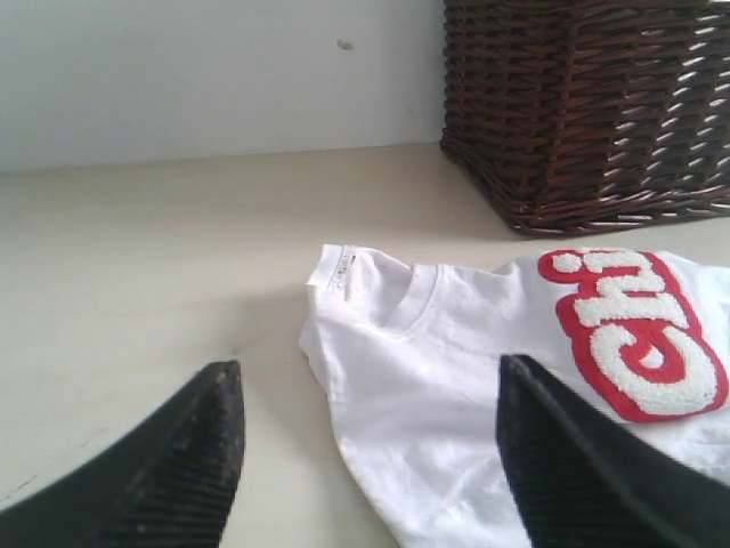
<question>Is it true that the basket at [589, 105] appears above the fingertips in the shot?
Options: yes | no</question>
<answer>yes</answer>
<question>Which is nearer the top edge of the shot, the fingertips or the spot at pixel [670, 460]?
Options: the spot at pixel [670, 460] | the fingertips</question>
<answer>the fingertips</answer>
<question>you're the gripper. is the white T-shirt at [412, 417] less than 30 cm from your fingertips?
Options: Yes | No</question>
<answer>Yes</answer>
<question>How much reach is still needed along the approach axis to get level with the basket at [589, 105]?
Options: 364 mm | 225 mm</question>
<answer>364 mm</answer>
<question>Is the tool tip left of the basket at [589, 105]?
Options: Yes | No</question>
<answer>Yes</answer>
